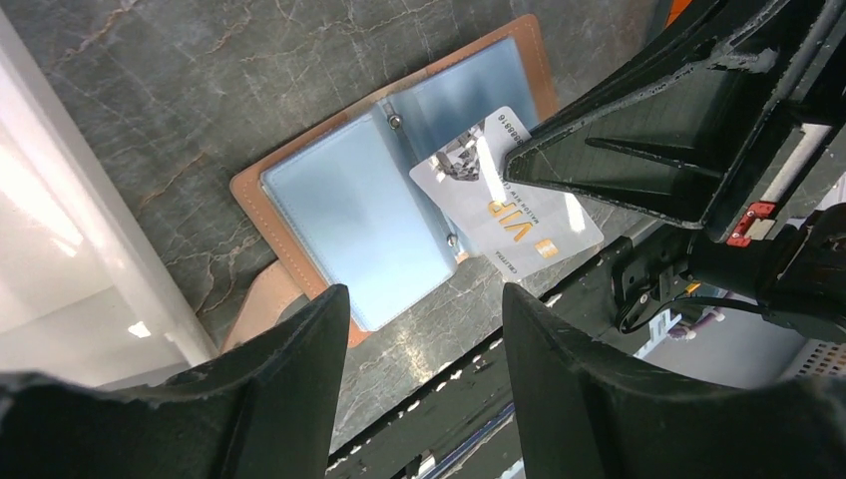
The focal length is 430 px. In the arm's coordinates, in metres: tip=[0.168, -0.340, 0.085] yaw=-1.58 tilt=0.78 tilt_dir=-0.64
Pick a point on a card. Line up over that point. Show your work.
Card: pixel (527, 224)
Where the gripper would land: (358, 250)
Gap right in the picture ≈ 0.070 m
Gap up in the picture ≈ 0.011 m
Picture right, in the arm's axes = (cos(yaw), sin(yaw)) = (cos(-1.58), sin(-1.58)) = (-0.009, -1.000)
Picture up, in the arm's axes = (-sin(yaw), cos(yaw)) = (1.000, -0.009)
Move = gap right × picture right + gap up × picture up = 0.070 × (-0.009, -1.000) + 0.011 × (1.000, -0.009) = (0.010, -0.070) m
Target = tip + move = (0.168, -0.340) + (0.010, -0.070) = (0.178, -0.410) m
Length of the move = √(0.010² + (-0.070)²) = 0.071 m
Lined up before moving (within 0.02 m)? 0.071 ≥ 0.02, so no
